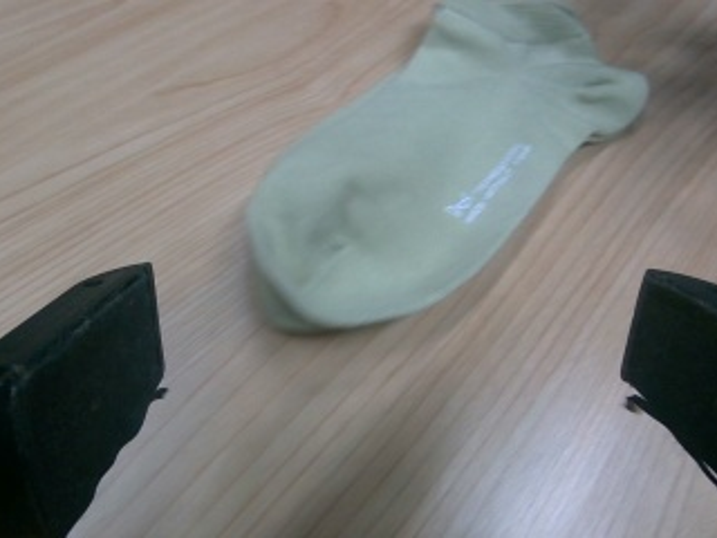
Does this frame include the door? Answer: No
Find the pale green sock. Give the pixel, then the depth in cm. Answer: x=433, y=189, 17.2 centimetres
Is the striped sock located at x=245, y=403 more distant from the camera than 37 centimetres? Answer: I don't see any striped sock in this image.
